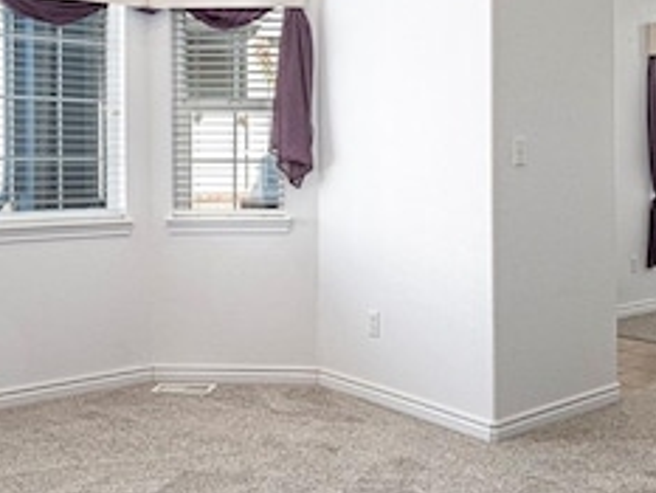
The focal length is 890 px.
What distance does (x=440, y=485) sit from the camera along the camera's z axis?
3.29 metres

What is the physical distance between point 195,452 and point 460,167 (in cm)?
158

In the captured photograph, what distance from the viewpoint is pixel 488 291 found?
3.70 metres

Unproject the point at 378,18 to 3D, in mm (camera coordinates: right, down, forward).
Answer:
(251, -1088, 4163)

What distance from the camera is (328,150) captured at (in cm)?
455

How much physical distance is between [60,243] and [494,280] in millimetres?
2200

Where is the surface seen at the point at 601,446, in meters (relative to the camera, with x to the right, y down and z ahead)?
(1.12, 0.80, 3.60)

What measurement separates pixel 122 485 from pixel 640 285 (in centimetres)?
433

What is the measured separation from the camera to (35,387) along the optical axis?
15.1 feet

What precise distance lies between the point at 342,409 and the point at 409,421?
0.36 m

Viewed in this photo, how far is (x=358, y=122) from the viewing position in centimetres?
434

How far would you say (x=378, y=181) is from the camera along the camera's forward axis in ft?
13.9

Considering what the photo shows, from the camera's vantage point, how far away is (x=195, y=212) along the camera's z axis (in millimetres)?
4789

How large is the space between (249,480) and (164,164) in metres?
1.93

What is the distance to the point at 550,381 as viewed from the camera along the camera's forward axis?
392 cm

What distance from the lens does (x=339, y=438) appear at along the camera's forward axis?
152 inches

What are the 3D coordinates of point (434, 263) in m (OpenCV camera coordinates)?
(0.49, 0.07, 3.97)
